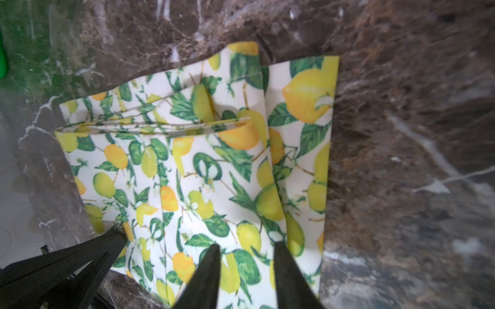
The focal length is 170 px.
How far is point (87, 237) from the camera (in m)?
0.296
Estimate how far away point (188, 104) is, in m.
0.099
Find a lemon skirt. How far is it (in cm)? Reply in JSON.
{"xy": [196, 150], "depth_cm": 9.6}
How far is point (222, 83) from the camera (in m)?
0.094
